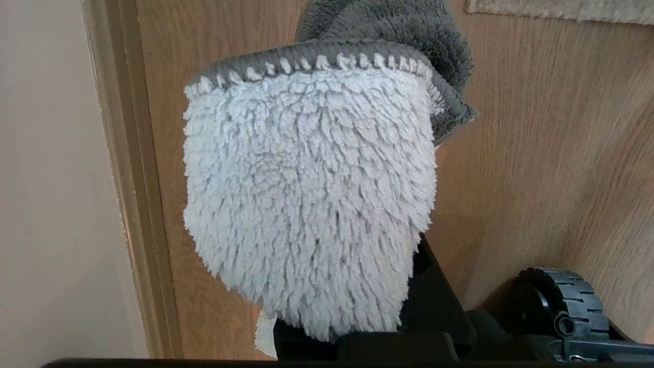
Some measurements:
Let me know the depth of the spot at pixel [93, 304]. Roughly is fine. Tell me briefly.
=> 16 in, roughly.
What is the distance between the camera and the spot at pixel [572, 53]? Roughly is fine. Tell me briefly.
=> That's 16 in.
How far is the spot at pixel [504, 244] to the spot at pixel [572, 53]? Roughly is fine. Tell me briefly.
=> approx 11 in
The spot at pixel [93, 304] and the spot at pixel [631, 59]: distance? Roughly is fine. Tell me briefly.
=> approx 29 in
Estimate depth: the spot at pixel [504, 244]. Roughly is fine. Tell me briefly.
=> Around 21 in.
